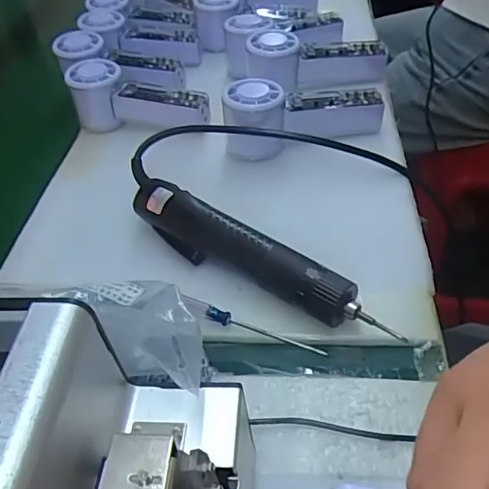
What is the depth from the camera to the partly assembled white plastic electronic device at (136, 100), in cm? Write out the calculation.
Opposite edges: (74, 105), (208, 96)
Physical size across the view ≈ 14.3 cm
Apparent size = √((208 − 74)² + (105 − 96)²) = 134 px
Focal length ≈ 520 px
Distance = focal length × physical size ÷ apparent size = 520 × 14.3 ÷ 134 = 55.5 cm
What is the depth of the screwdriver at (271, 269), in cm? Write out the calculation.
Opposite edges: (136, 192), (407, 341)
Physical size across the view ≈ 22.8 cm
Apparent size = √((407 − 136)² + (341 − 192)²) = 309 px
Distance = focal length × physical size ÷ apparent size = 520 × 22.8 ÷ 309 = 38.4 cm
